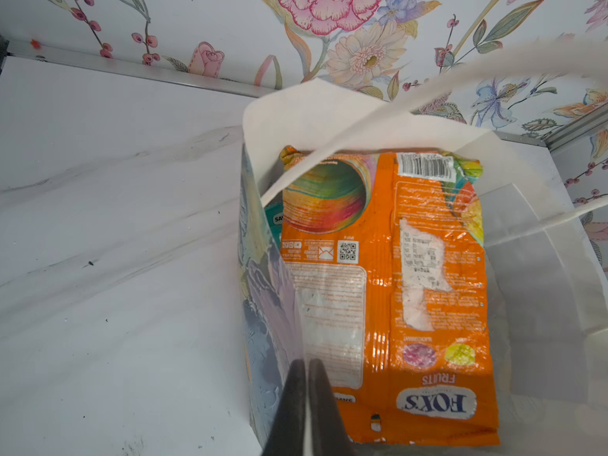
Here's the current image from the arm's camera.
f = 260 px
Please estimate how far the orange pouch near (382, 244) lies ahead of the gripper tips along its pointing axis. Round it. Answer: about 7 cm
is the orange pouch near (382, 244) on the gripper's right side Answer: yep
